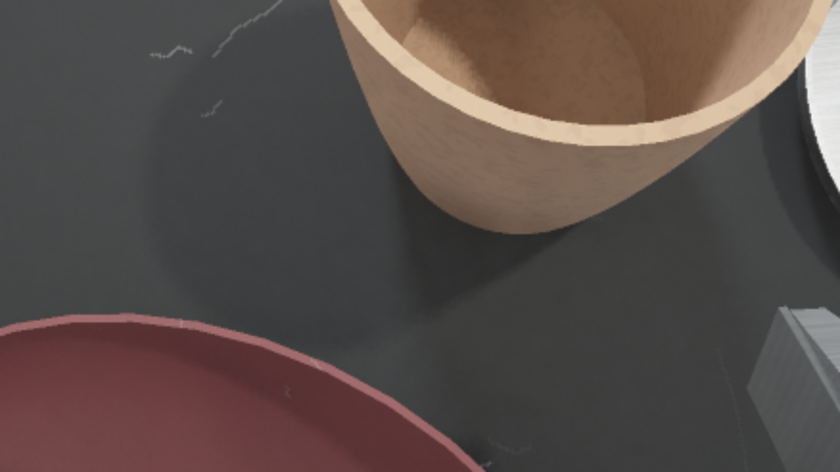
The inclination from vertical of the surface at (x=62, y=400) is 42°.
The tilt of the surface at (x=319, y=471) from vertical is 51°.
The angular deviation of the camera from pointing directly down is 8°.
